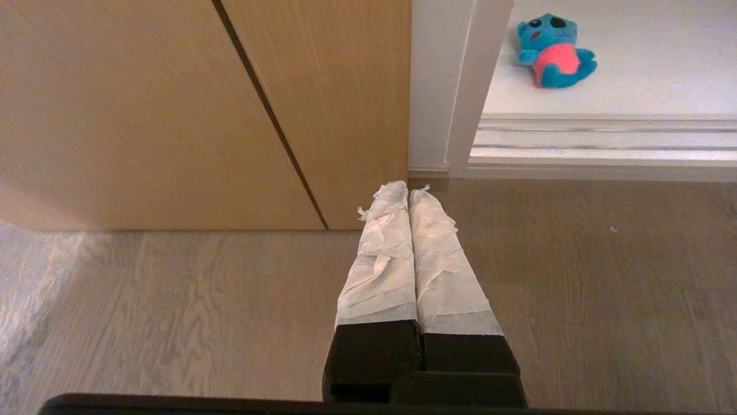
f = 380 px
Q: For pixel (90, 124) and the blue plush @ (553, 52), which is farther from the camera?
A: blue plush @ (553, 52)
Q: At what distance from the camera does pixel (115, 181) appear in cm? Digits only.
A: 59.5
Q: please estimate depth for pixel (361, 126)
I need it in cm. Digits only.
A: 45.2
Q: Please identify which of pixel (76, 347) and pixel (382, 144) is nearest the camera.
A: pixel (382, 144)
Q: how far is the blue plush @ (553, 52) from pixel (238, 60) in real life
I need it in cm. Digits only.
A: 64.4
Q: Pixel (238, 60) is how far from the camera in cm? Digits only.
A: 36.1
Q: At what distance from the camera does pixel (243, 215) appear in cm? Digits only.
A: 71.3
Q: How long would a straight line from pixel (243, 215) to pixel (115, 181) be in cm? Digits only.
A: 21.3
